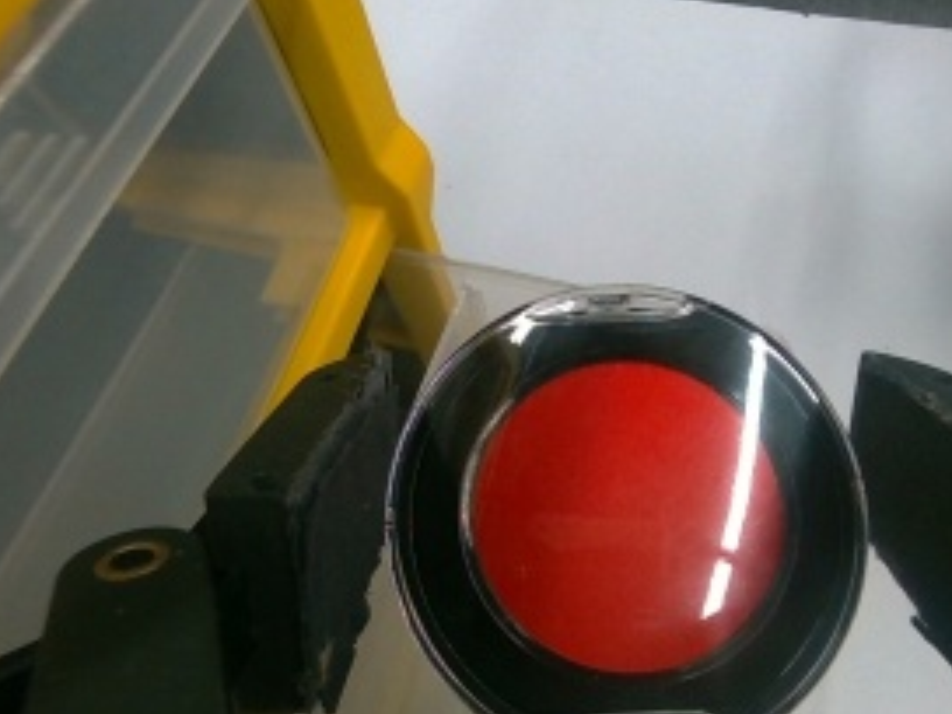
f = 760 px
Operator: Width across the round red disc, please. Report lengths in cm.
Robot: 3.3 centimetres
